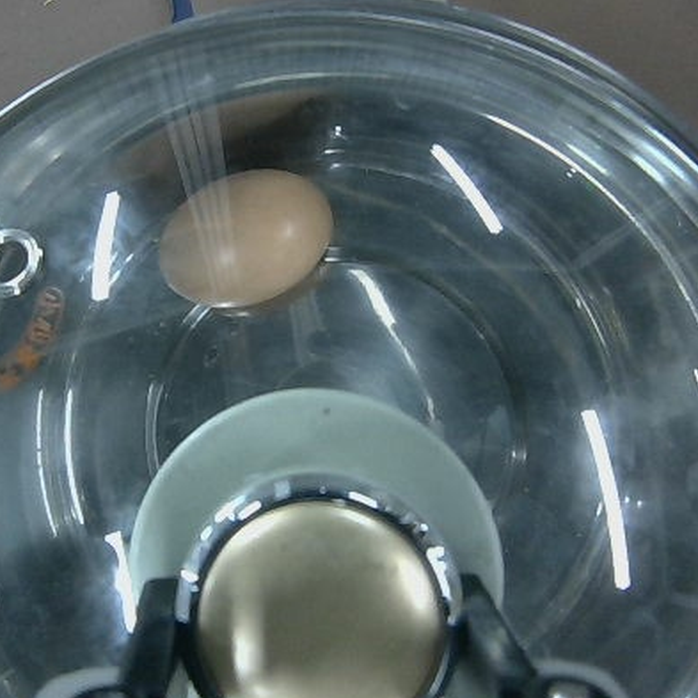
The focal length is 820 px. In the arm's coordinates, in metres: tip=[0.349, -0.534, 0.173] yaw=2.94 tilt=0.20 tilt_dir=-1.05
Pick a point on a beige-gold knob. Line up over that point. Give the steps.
Beige-gold knob: at (322, 622)
Spot straight below the gripper: (310, 628)
Gap right in the image ~ 0.003 m
Gap up in the image ~ 0.008 m
Image right, in the arm's axes = (cos(yaw), sin(yaw)) = (cos(2.94), sin(2.94)) = (-0.980, 0.200)
Image up, in the arm's axes = (-sin(yaw), cos(yaw)) = (-0.200, -0.980)
Move = gap right * image right + gap up * image up = 0.003 * (-0.980, 0.200) + 0.008 * (-0.200, -0.980) = (-0.005, -0.007) m
Goal = tip + move = (0.349, -0.534) + (-0.005, -0.007) = (0.344, -0.541) m
Length of the move = sqrt((-0.005)**2 + (-0.007)**2) = 0.009 m
Already lined up (within 0.02 m)? 0.009 < 0.02, so yes
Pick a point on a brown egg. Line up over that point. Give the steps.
Brown egg: at (251, 235)
Spot straight below the gripper: (310, 628)
Gap right in the image ~ -0.023 m
Gap up in the image ~ 0.093 m
Image right, in the arm's axes = (cos(yaw), sin(yaw)) = (cos(2.94), sin(2.94)) = (-0.980, 0.200)
Image up, in the arm's axes = (-sin(yaw), cos(yaw)) = (-0.200, -0.980)
Move = gap right * image right + gap up * image up = -0.023 * (-0.980, 0.200) + 0.093 * (-0.200, -0.980) = (0.004, -0.096) m
Goal = tip + move = (0.349, -0.534) + (0.004, -0.096) = (0.353, -0.630) m
Length of the move = sqrt(0.004**2 + (-0.096)**2) = 0.096 m
Already lined up (within 0.02 m)? 0.096 >= 0.02, so no
